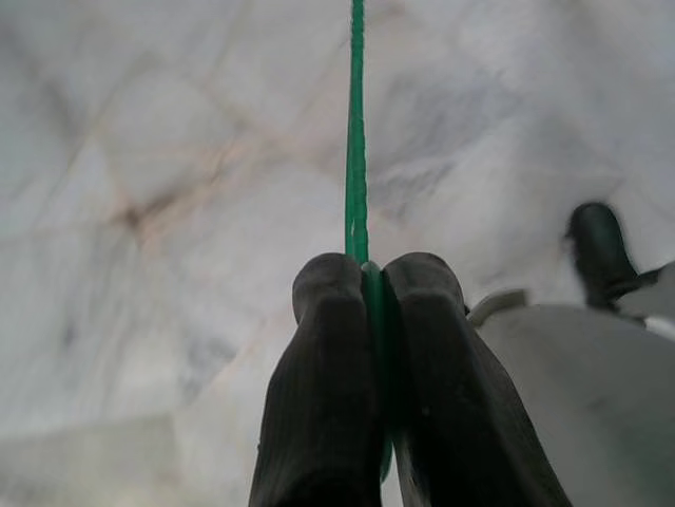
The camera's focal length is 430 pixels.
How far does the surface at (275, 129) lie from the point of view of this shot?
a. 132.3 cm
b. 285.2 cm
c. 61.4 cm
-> c
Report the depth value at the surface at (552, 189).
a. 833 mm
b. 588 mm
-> b
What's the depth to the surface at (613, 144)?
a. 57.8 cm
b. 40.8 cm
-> a
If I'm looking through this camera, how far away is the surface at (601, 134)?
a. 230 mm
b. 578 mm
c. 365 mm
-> b
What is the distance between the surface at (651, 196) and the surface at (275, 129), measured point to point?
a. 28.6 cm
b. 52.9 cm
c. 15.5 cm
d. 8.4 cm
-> b
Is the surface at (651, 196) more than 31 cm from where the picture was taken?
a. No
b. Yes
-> b
